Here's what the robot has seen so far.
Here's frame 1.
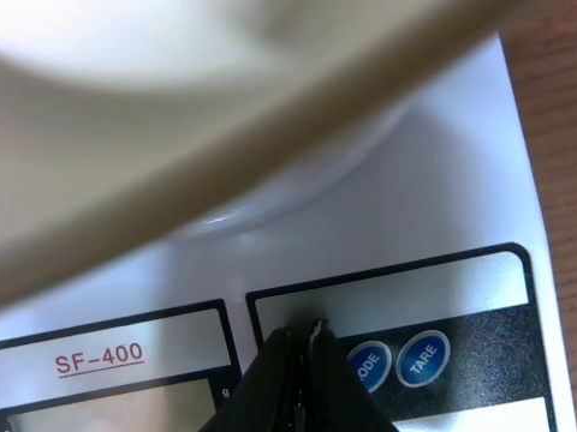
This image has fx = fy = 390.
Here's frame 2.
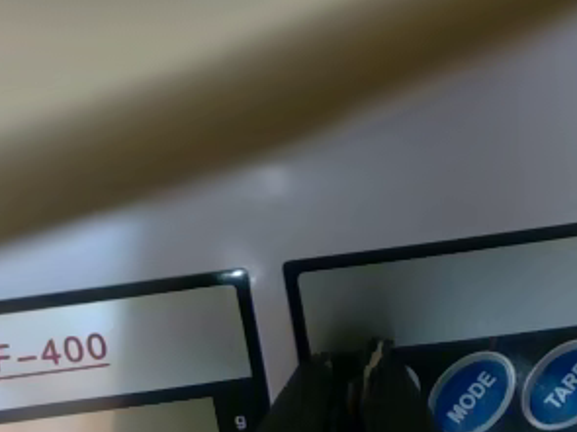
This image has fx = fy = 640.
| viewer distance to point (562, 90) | 3 inches. |
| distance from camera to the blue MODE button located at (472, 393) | 4 inches. |
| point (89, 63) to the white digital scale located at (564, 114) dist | 3 inches. |
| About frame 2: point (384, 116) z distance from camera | 4 inches. |
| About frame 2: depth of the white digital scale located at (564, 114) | 3 inches. |
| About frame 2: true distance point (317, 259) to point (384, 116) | 1 inch. |
